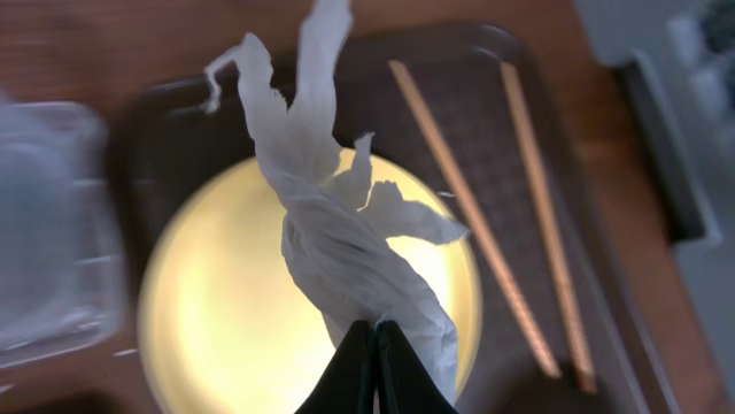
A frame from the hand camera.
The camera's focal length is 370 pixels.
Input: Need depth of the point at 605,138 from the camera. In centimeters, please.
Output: The depth is 29.5 cm.
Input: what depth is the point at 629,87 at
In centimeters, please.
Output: About 29.4 cm from the camera.
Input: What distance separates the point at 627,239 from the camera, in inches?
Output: Depth: 11.2 in.
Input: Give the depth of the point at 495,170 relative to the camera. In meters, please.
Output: The depth is 0.267 m.
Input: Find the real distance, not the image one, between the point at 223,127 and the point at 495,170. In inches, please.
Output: ~7.3 in
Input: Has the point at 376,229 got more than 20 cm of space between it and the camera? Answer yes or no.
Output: No
